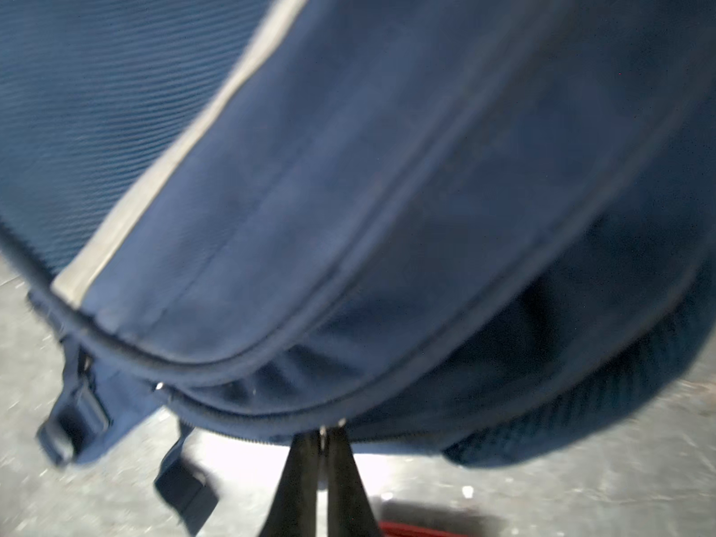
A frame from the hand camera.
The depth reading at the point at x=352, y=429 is 12.6 centimetres.
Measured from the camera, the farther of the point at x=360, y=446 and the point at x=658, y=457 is the point at x=658, y=457.
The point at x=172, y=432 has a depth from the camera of 21.0 centimetres.
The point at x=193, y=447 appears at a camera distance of 20.9 centimetres.
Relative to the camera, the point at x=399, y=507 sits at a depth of 20.1 centimetres.
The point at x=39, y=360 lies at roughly 21.7 centimetres from the camera.
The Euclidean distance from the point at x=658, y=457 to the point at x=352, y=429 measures 18.8 centimetres.
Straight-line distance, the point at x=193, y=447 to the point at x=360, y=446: 14.5 centimetres.
